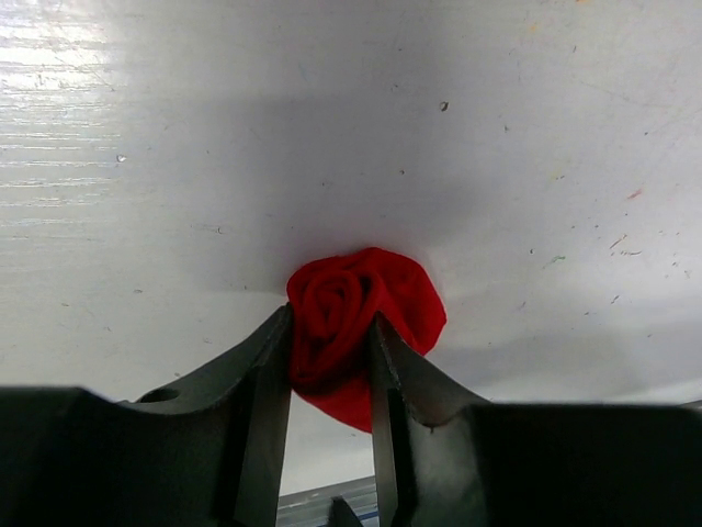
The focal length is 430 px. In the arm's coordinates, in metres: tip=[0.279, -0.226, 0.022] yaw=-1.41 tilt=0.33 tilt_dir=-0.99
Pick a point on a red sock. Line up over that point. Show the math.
Red sock: at (362, 313)
Where the gripper would land: (332, 317)
Offset right in the image ≈ 0.007 m
Offset up in the image ≈ 0.008 m
Image right, in the arm's axes = (cos(yaw), sin(yaw)) = (cos(-1.41), sin(-1.41)) = (0.160, -0.987)
Image up, in the arm's axes = (-sin(yaw), cos(yaw)) = (0.987, 0.160)
Move = offset right * image right + offset up * image up = 0.007 * (0.160, -0.987) + 0.008 * (0.987, 0.160) = (0.009, -0.006) m
New position = tip + move = (0.279, -0.226) + (0.009, -0.006) = (0.288, -0.232) m
Length of the move = sqrt(0.009^2 + (-0.006)^2) = 0.011 m
Lined up before moving (within 0.02 m)? 0.011 < 0.02, so yes
